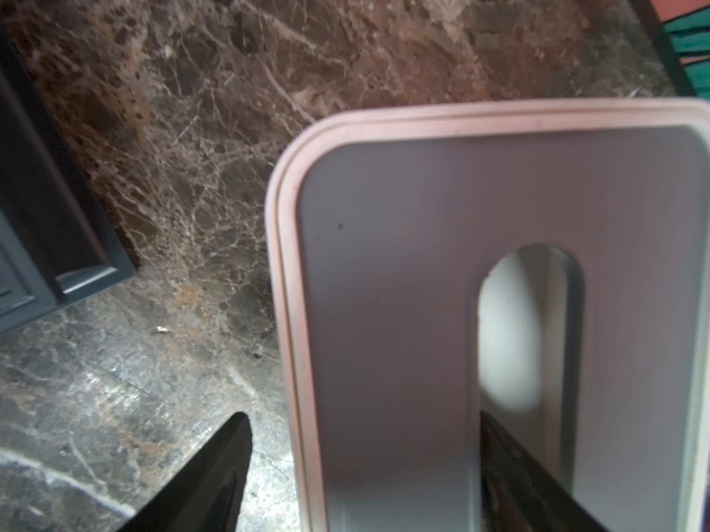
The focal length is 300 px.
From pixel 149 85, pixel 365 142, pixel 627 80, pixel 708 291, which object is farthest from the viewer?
pixel 627 80

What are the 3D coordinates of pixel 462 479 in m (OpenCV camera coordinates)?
(0.027, 0.051, 0.077)

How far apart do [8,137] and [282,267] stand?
0.09 m

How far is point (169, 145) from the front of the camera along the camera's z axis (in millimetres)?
110

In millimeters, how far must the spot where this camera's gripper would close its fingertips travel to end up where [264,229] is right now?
76

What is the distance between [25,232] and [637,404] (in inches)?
6.79

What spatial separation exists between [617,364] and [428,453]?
0.192ft

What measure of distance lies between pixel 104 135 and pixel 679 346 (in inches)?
7.67

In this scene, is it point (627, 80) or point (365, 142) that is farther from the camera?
point (627, 80)

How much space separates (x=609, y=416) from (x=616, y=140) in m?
0.07

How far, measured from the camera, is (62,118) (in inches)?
4.02

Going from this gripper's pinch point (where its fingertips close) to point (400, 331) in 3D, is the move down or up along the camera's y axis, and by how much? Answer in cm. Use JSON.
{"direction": "up", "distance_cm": 3.4}

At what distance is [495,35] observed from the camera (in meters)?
0.12

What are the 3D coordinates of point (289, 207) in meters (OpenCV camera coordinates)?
(-0.013, -0.011, 0.061)

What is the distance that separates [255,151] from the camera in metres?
0.12

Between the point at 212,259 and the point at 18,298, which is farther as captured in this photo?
the point at 212,259

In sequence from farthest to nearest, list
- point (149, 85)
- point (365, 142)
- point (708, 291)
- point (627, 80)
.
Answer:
1. point (627, 80)
2. point (149, 85)
3. point (708, 291)
4. point (365, 142)

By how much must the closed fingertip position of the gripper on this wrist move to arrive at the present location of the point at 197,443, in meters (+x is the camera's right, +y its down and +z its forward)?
(-0.068, 0.022, 0.033)

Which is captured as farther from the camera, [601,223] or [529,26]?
[529,26]

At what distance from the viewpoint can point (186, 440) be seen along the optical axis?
0.13 meters

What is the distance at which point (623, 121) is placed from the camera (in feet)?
0.23

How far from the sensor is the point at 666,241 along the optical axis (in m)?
0.08

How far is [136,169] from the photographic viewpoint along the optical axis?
109mm

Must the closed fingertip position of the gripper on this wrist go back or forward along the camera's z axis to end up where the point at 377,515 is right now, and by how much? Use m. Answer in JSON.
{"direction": "back", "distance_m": 0.021}

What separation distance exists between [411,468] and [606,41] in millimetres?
181

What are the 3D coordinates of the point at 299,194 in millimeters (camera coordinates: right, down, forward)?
(-11, -14, 61)

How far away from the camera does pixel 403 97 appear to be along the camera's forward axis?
120mm
